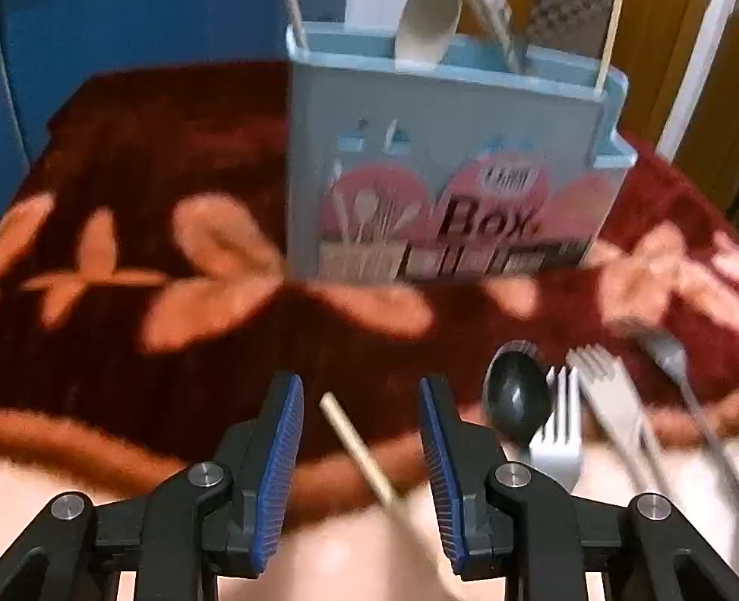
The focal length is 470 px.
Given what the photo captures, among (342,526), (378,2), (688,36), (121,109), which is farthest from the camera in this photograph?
(378,2)

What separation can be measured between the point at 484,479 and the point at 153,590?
60 millimetres

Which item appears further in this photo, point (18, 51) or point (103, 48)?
point (103, 48)

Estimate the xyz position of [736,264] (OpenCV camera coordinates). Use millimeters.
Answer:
(291, -22, 288)

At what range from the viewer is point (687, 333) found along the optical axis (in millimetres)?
233

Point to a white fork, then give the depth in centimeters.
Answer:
(557, 428), 18.7 centimeters

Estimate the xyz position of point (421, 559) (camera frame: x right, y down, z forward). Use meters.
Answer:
(0.019, 0.092, 0.148)

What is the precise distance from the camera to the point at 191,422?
0.569 feet

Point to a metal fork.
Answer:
(679, 375)

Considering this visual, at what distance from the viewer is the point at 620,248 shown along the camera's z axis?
0.312 metres

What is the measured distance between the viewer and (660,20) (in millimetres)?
1031

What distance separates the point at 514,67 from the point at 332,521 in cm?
22.8

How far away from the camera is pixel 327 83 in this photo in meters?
0.165

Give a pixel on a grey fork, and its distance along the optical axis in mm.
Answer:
[611,398], 193 mm

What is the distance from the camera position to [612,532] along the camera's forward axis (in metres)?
0.065

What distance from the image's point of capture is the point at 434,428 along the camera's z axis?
0.320 ft

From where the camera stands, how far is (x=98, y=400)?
0.172 m

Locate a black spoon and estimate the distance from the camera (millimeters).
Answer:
(516, 398), 187 millimeters

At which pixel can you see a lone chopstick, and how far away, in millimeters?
(356, 447), 173 millimeters

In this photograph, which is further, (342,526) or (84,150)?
(84,150)

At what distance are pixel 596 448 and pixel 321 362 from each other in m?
0.127

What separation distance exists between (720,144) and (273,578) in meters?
1.404
